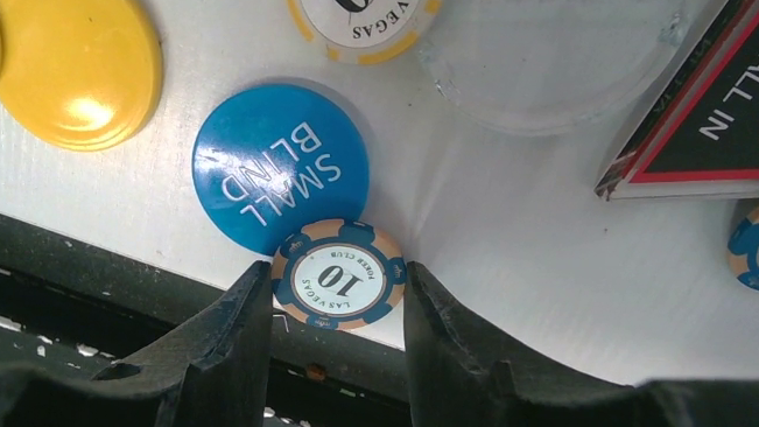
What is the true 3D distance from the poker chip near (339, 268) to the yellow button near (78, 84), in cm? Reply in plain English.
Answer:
Best guess: 8.8 cm.
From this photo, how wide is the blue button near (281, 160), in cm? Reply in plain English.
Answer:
5.0 cm wide.
